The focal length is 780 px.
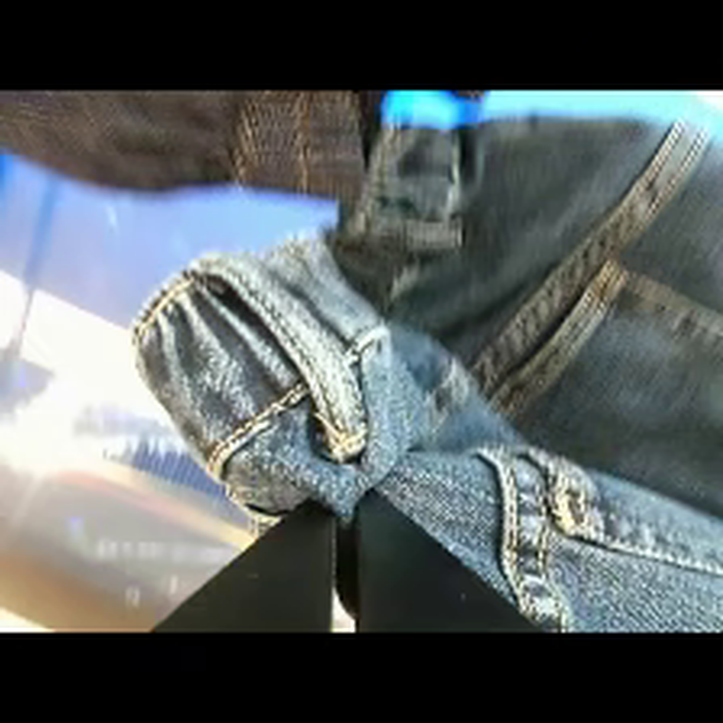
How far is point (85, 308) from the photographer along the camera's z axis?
0.382 m

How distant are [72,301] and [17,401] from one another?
66 millimetres

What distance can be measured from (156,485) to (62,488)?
0.054 meters

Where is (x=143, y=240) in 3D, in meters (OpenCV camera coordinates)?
(-0.091, -0.063, 0.366)

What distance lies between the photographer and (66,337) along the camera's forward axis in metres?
0.389

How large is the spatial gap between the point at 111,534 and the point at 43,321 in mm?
118

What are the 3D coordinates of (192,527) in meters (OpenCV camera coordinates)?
(-0.075, 0.080, 0.401)

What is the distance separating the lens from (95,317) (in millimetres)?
383

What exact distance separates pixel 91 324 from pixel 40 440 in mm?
73

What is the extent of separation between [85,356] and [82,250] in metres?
0.053

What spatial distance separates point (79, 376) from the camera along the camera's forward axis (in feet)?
1.289

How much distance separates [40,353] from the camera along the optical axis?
15.55 inches

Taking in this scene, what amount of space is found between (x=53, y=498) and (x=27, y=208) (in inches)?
6.00

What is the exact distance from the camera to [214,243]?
1.176ft

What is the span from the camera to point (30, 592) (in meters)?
0.431

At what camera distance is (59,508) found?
1.364 feet

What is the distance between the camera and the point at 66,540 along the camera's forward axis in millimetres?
420

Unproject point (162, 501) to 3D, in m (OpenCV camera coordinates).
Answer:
(-0.090, 0.066, 0.401)
